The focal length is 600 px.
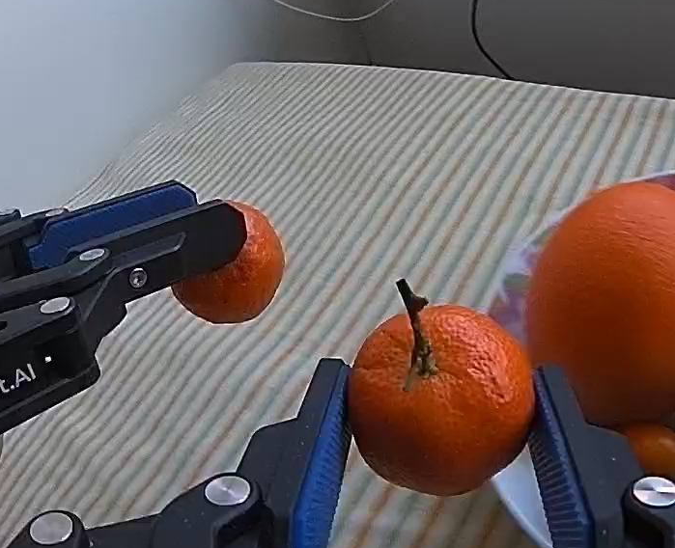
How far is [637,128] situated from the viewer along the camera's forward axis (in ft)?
0.94

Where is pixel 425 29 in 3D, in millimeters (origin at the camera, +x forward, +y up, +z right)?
(604, 266, 90)

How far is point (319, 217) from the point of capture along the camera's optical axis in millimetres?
324

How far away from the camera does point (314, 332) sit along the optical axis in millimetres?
265

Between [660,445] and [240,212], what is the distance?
0.14 m

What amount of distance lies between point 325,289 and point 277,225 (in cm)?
6.8

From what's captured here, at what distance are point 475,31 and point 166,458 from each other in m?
0.51

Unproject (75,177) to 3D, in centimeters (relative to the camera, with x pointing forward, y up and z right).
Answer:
(47.1, 7.8, -22.7)

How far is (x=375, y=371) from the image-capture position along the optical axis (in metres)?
0.10

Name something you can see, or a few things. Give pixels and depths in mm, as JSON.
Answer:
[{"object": "stemmed mandarin", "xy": [441, 397], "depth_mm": 99}]

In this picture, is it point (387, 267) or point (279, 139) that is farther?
point (279, 139)

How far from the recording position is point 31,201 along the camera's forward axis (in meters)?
0.44

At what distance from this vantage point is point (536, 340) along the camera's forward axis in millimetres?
171

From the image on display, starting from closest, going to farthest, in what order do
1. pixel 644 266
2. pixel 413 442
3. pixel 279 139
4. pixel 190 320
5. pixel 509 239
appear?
1. pixel 413 442
2. pixel 644 266
3. pixel 509 239
4. pixel 190 320
5. pixel 279 139

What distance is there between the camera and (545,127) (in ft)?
1.03

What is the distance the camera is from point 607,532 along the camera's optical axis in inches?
2.62

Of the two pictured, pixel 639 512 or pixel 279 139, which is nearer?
pixel 639 512

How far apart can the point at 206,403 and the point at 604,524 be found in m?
0.21
